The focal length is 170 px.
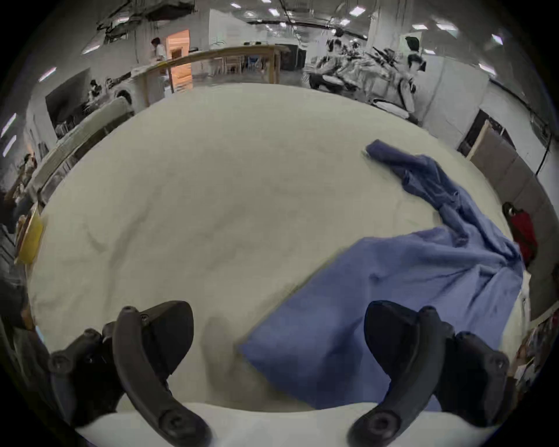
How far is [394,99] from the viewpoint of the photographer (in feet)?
8.612

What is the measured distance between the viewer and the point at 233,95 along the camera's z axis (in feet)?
1.419

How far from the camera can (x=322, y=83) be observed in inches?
94.47

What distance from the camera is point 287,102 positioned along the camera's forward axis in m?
0.376

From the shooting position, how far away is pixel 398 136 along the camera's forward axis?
1.092 feet

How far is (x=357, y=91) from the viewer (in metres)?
3.059

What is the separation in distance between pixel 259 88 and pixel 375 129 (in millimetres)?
481

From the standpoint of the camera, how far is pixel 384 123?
1.277ft

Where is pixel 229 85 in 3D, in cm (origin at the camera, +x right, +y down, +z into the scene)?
(-22.9, -63.3, 56.2)

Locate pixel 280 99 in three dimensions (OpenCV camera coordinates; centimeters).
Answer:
(0.2, -36.1, 39.3)

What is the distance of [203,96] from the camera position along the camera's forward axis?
17.47 inches

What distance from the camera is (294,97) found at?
433 mm

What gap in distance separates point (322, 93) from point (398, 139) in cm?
42.3

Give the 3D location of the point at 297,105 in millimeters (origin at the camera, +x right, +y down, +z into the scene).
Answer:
(46, -314, 364)

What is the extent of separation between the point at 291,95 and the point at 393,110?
6.844 ft
